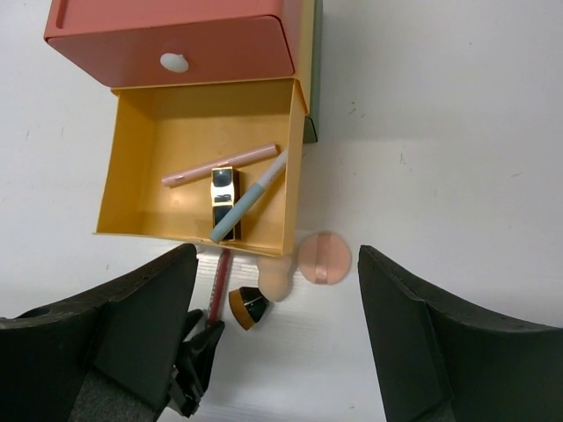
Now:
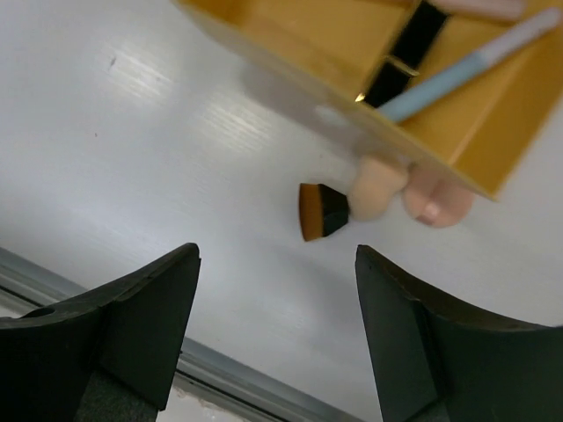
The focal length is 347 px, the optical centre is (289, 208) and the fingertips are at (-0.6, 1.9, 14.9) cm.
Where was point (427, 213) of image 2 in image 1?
[319, 275]
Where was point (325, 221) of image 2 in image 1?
[250, 311]
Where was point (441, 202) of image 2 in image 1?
[324, 264]
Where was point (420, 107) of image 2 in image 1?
[229, 225]
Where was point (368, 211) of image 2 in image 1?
[274, 291]
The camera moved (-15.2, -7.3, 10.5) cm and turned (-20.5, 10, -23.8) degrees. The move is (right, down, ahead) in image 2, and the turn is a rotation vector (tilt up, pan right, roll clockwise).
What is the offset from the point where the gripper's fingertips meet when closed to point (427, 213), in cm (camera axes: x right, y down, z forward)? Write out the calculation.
In image 1: (319, 275)
Lens distortion: small
Corrected for the turn = (319, 275) rotated by (20.5, -10, 23.8) degrees = (256, 147)
Shift in x = 256 - 427 = -171 px
Pixels from centre = 256 - 289 = -33 px
Depth = (focal length * move right - pixels from centre * move ahead) / shift = (347 * (-15.2) - (-33) * 10.5) / (-171) = (-5274.4 - (-346.5)) / (-171) = -4927.9 / (-171) = 28.8 cm
Right of the camera = (x - centre x) * depth / focal length = (427 - 289) * 28.8 / 347 = 11.5 cm
Down from the camera = (y - centre y) * depth / focal length = (213 - 208) * 28.8 / 347 = 0.4 cm
Offset = (right, down, depth) - fingertips = (11.5, 0.4, 28.8) - (-0.6, 1.9, 14.9) = (12.1, -1.5, 13.9) cm
Between the fingers? no
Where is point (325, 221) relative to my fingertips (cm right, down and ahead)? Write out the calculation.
In image 1: (250, 311)
Lens distortion: small
Corrected for the turn = (250, 311) rotated by (20.5, -10, 23.8) degrees = (177, 151)
Shift in x = 177 - 325 = -148 px
Pixels from centre = 177 - 289 = -112 px
Depth = (focal length * move right - pixels from centre * move ahead) / shift = (347 * (-15.2) - (-112) * 10.5) / (-148) = (-5274.4 - (-1176)) / (-148) = -4098.4 / (-148) = 27.7 cm
Right of the camera = (x - centre x) * depth / focal length = (325 - 289) * 27.7 / 347 = 2.9 cm
Down from the camera = (y - centre y) * depth / focal length = (221 - 208) * 27.7 / 347 = 1.0 cm
Offset = (right, down, depth) - fingertips = (2.9, 1.0, 27.7) - (-0.6, 1.9, 14.9) = (3.5, -0.9, 12.8) cm
Between the fingers? no
